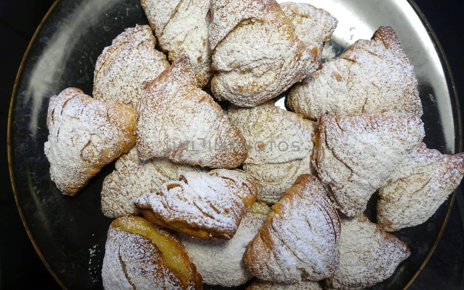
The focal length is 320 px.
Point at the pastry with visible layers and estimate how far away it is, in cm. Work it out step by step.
Location: (360, 81)
Edge pixels: (287, 102), (412, 67)
Apparent size = √((412 − 287)² + (102 − 67)²) = 130 px
Real size ≈ 9.5 cm
Depth = focal length × real size ÷ apparent size = 320 × 9.5 ÷ 130 = 23.4 cm
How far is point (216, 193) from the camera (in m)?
0.206
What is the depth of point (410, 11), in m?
0.260
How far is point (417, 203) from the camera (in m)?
0.232
